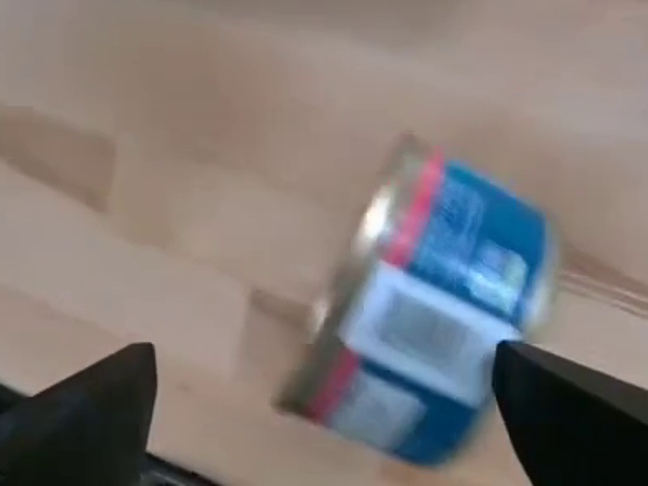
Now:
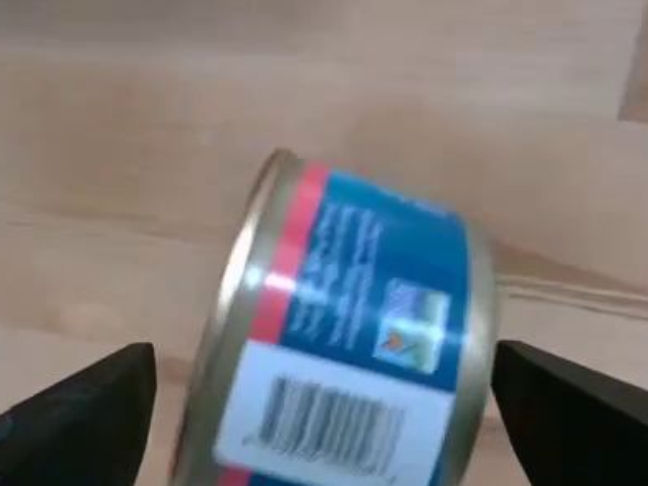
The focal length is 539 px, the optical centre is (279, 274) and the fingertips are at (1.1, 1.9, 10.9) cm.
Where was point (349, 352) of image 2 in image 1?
[454, 288]
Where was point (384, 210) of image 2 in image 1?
[488, 195]
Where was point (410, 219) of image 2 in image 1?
[506, 205]
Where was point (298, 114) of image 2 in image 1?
[415, 109]
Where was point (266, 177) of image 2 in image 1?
[400, 154]
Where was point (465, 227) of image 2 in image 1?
[544, 220]
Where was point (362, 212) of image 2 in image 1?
[473, 193]
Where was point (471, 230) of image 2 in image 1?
[549, 223]
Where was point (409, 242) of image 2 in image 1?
[503, 222]
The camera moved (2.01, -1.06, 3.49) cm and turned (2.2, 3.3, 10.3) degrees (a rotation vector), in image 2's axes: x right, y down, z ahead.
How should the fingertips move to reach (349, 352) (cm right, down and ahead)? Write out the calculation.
In image 1: (454, 288)
Lens distortion: small
Corrected for the turn = (454, 288) rotated by (-2.2, -3.3, -10.3) degrees = (422, 280)
Shift in x = 422 - 349 = 73 px
Pixels from centre = 422 - 279 = 143 px
Depth = (focal length * move right - pixels from centre * move ahead) / shift = (539 * 2.01 - 143 * 3.49) / 73 = (1083.39 - 499.07) / 73 = 584.32 / 73 = 8.0 cm
Right of the camera = (x - centre x) * depth / focal length = (349 - 279) * 8.0 / 539 = 1.0 cm
Down from the camera = (y - centre y) * depth / focal length = (352 - 274) * 8.0 / 539 = 1.2 cm
From the fingertips = (right, down, depth) - fingertips = (1.0, 1.2, 8.0) - (1.1, 1.9, 10.9) = (-0.1, -0.7, -2.9) cm
If I closed now, would that point be between the fingertips? maybe
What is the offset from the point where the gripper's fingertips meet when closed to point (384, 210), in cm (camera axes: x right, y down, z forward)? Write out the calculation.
In image 1: (488, 195)
Lens distortion: small
Corrected for the turn = (488, 195) rotated by (-2.2, -3.3, -10.3) degrees = (437, 185)
Shift in x = 437 - 384 = 53 px
Pixels from centre = 437 - 279 = 158 px
Depth = (focal length * move right - pixels from centre * move ahead) / shift = (539 * 2.01 - 158 * 3.49) / 53 = (1083.39 - 551.42) / 53 = 531.97 / 53 = 10.0 cm
Right of the camera = (x - centre x) * depth / focal length = (384 - 279) * 10.0 / 539 = 1.9 cm
Down from the camera = (y - centre y) * depth / focal length = (210 - 274) * 10.0 / 539 = -1.2 cm
From the fingertips = (right, down, depth) - fingertips = (1.9, -1.2, 10.0) - (1.1, 1.9, 10.9) = (0.8, -3.1, -0.9) cm
If I closed now, would that point be between the fingertips? no
